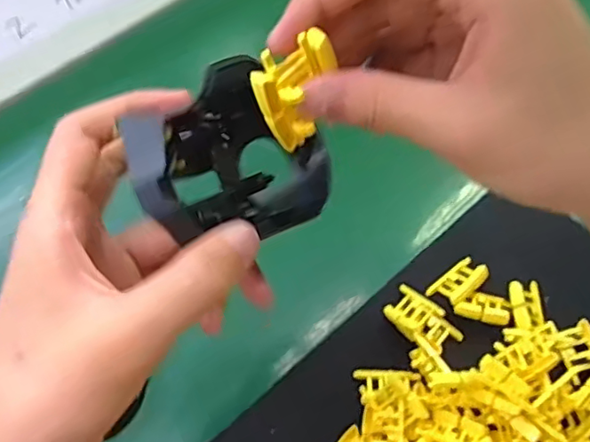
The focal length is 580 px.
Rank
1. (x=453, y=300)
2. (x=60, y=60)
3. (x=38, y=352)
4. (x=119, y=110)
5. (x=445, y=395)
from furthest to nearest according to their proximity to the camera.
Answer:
(x=60, y=60), (x=453, y=300), (x=445, y=395), (x=119, y=110), (x=38, y=352)

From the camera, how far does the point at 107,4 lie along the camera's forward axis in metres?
0.661

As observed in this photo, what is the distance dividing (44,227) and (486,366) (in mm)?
291

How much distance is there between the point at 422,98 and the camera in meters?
0.200

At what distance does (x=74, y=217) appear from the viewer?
20.5 centimetres

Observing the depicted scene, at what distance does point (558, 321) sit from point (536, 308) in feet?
0.092

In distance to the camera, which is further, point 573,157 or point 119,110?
point 119,110

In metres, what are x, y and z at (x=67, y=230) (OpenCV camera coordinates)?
(-0.078, 0.003, 0.201)

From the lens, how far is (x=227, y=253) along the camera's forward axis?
0.190 m

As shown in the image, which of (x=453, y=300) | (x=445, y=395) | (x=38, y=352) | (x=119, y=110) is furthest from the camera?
(x=453, y=300)

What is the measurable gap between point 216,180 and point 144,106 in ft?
0.150

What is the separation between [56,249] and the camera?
198 millimetres

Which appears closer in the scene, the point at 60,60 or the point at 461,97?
the point at 461,97

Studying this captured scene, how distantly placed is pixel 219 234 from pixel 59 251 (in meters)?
0.055

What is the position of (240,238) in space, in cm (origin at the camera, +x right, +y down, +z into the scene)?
(-1.9, 0.6, 19.9)

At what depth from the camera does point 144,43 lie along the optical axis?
55.1 centimetres

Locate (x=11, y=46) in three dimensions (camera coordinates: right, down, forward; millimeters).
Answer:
(-302, -186, 620)

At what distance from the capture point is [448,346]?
1.357 feet

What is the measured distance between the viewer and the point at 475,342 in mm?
406

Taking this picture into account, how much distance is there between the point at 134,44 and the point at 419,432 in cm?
41.9

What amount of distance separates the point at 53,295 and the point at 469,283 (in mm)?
306

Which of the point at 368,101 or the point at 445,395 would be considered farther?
the point at 445,395

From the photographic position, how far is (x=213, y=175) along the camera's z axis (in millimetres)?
257
